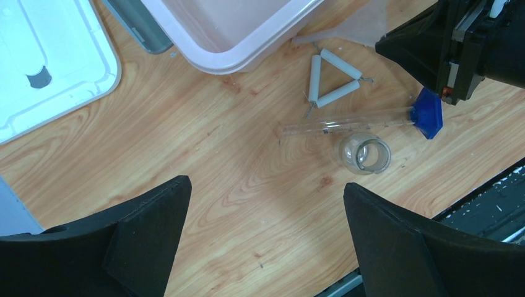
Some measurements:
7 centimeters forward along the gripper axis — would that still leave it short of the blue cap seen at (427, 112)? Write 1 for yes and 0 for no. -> 1
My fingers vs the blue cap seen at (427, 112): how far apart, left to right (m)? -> Right 0.168 meters.
